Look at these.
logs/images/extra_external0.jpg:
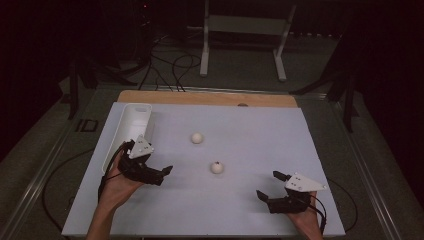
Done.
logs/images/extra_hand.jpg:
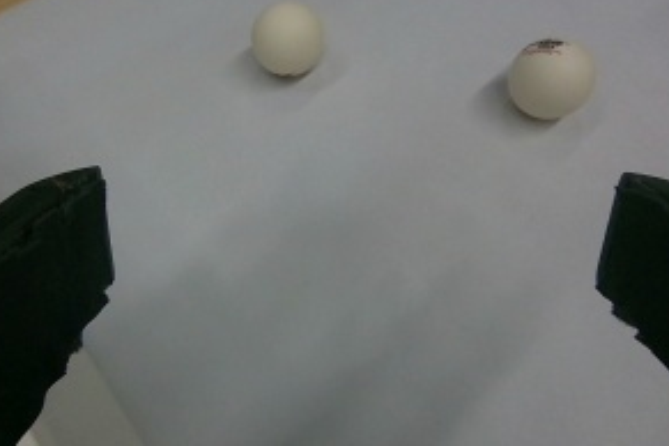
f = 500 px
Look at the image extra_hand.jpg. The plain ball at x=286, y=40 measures 1.6 inches across.
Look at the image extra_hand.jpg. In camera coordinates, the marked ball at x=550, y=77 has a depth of 9.2 inches.
